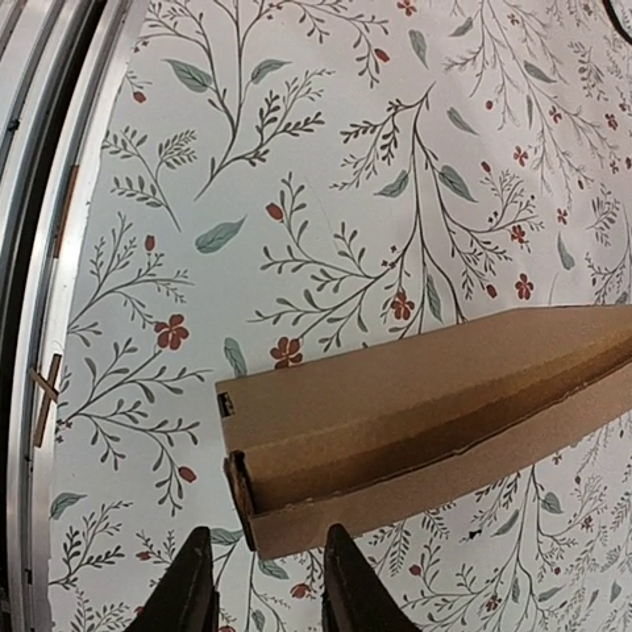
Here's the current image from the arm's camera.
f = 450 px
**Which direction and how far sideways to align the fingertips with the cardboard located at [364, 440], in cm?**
3.0 centimeters to the right

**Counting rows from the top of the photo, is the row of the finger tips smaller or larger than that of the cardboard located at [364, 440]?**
larger

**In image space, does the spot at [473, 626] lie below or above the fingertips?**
below

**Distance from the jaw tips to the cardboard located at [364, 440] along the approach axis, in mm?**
39 millimeters

